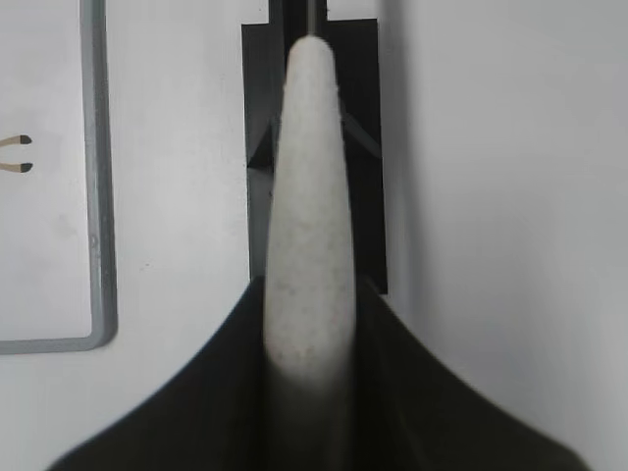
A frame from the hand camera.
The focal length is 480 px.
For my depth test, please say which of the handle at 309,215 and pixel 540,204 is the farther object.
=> pixel 540,204
